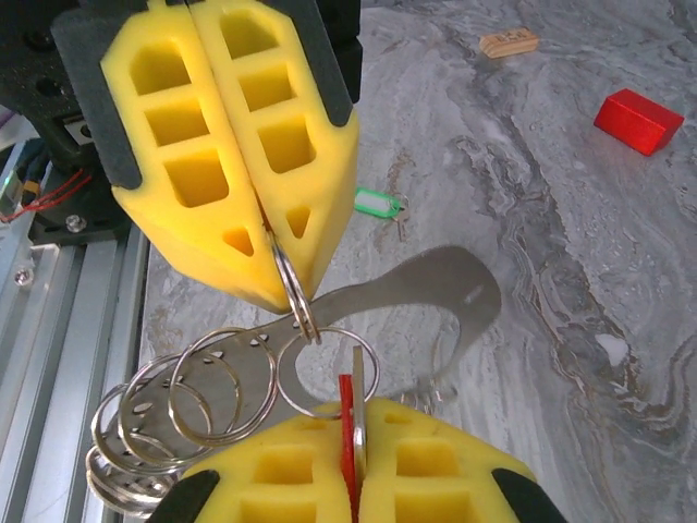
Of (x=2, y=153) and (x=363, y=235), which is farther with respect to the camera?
(x=2, y=153)

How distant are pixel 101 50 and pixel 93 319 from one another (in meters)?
0.245

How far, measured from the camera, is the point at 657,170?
37.0cm

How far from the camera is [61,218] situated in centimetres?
32.1

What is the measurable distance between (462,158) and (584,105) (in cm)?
16.4

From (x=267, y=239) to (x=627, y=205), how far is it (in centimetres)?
35.8

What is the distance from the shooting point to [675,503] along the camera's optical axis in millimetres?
213

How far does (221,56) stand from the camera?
0.085 meters

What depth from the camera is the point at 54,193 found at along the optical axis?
0.323 m

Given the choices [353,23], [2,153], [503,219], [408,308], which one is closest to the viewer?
[353,23]

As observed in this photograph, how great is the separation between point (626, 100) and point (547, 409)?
305 millimetres

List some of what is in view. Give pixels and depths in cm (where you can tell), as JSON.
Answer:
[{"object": "red key", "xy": [346, 418], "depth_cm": 7.3}, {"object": "table", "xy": [610, 274], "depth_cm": 30.1}, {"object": "green key", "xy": [373, 201], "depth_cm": 34.0}, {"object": "keyring", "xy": [252, 353]}]

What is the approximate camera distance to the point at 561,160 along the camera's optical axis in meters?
0.377

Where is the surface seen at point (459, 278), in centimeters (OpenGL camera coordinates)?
(7.6, -1.2, -29.8)

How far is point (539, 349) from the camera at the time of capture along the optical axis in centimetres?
26.5

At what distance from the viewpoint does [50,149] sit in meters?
0.349

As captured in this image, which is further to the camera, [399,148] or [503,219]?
[399,148]

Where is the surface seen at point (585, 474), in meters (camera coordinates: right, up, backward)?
(0.124, -0.112, -0.221)
